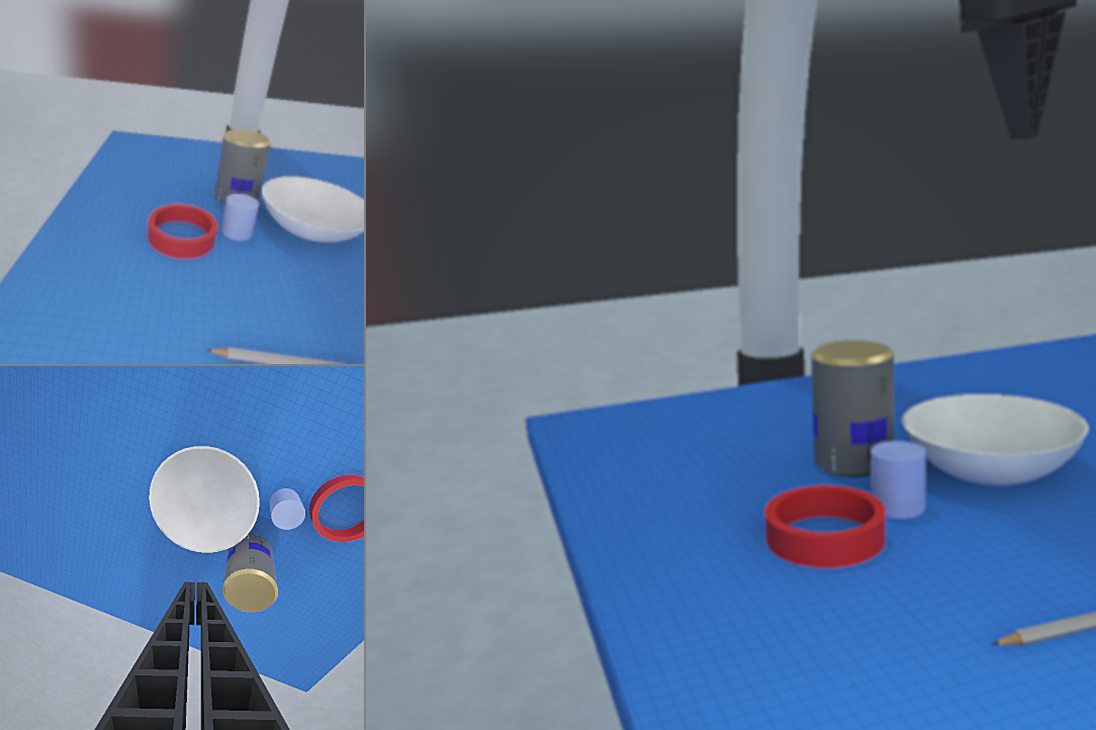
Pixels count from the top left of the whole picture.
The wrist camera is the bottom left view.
Q1. Guess how far the can at 250,575 is from the lens.
A1. About 33cm.

Q2. What depth does the camera see point 249,523 at?
A2. About 37cm.

Q3. Which is farther away in this picture, the bowl at 204,498 or the cylinder at 286,508?
A3. The bowl.

Q4. the depth at point 28,661?
A4. About 215cm.

Q5. Looking from the camera, how much further away is point 320,720 than point 129,584?
A5. About 118cm.

Q6. From where this photo was taken, how far away is point 321,446?
A6. About 34cm.

